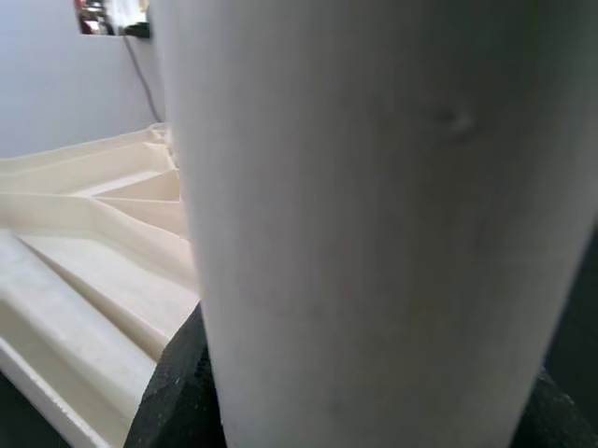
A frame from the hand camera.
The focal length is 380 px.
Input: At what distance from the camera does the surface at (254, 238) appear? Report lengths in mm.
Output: 53 millimeters
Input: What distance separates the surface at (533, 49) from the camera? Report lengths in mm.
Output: 41 millimeters
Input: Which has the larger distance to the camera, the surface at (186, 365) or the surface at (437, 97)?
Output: The surface at (186, 365)
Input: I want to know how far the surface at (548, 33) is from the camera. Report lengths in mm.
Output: 41 millimeters
